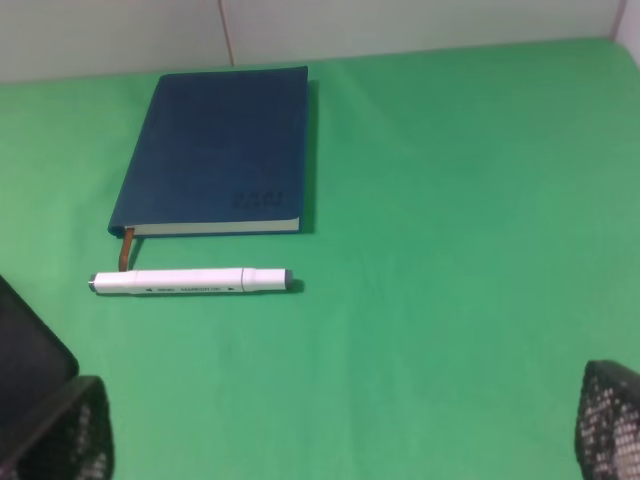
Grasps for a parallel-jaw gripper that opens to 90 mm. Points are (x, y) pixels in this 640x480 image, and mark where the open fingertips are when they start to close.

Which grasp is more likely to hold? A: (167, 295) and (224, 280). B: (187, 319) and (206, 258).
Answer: B

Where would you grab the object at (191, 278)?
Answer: [[188, 311], [203, 265]]

